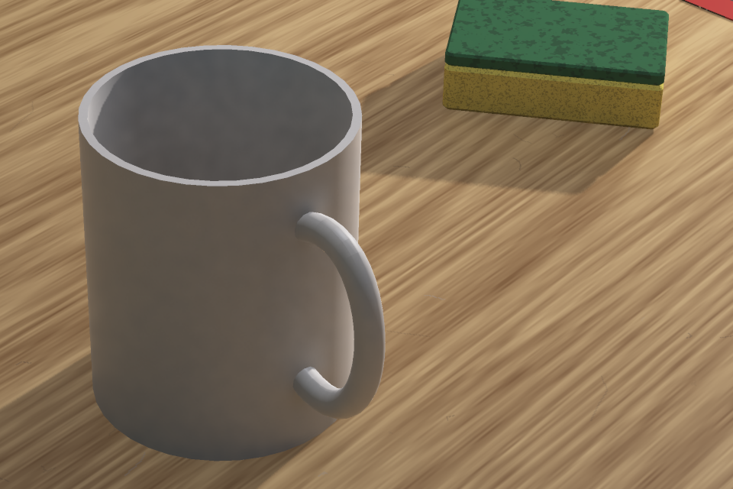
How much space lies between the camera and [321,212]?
660mm

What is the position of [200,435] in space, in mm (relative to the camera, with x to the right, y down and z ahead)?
(-55, 63, 691)

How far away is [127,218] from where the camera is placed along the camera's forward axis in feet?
2.147

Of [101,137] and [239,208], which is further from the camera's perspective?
[101,137]

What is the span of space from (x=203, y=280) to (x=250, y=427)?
0.061 m

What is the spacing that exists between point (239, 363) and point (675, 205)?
23.9cm

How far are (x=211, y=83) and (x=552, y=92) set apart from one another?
0.213 m

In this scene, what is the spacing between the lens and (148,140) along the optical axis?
28.35 inches

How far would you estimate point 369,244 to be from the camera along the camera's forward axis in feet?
2.655

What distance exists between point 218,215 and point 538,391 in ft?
0.498

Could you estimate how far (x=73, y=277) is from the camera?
2.574 ft

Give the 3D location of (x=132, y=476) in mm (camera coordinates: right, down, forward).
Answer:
(-77, 76, 689)

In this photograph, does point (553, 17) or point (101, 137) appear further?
point (553, 17)

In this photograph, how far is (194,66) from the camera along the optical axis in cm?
71.3

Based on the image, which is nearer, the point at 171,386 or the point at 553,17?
the point at 171,386

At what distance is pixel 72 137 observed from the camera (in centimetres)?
87.1

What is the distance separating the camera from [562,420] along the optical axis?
72.0 centimetres
